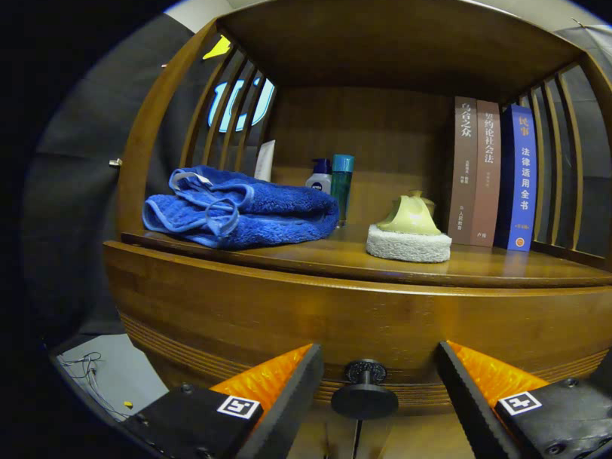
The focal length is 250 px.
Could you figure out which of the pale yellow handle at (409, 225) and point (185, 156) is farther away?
point (185, 156)
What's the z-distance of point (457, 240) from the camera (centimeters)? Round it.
30cm
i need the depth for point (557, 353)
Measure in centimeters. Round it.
9cm
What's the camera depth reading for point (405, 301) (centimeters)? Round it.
12cm
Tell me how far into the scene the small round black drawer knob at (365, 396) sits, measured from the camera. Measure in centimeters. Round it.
9cm
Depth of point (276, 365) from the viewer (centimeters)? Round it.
11cm
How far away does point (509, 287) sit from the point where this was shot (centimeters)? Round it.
12cm
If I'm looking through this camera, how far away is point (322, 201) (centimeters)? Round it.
29cm
